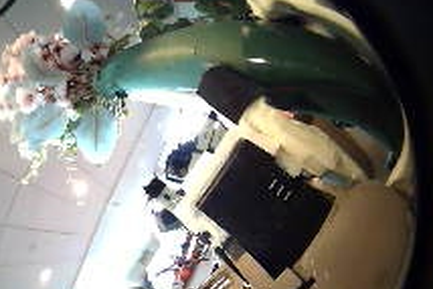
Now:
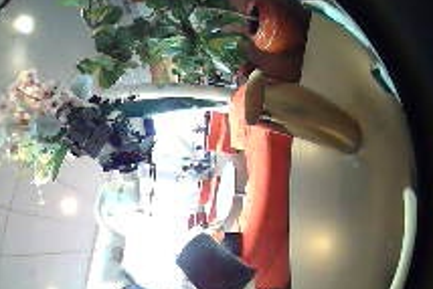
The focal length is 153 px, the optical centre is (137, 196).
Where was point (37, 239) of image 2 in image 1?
[43, 215]
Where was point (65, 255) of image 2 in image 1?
[66, 236]
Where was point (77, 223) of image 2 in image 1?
[85, 206]
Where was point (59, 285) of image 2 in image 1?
[55, 265]
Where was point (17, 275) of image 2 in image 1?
[16, 248]
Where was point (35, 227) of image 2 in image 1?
[43, 203]
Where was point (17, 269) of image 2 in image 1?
[17, 242]
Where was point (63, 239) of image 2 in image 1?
[68, 220]
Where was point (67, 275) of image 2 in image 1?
[65, 256]
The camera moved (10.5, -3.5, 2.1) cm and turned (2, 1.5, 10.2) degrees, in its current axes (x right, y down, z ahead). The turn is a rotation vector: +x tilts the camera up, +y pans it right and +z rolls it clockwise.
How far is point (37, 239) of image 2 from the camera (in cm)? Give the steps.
Match in image 1: (43, 215)
Lens distortion: too large to triangulate
Estimated depth ≈ 198.7 cm
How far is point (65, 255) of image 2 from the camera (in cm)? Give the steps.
Match in image 1: (66, 236)
Lens distortion: too large to triangulate
Estimated depth ≈ 261.6 cm
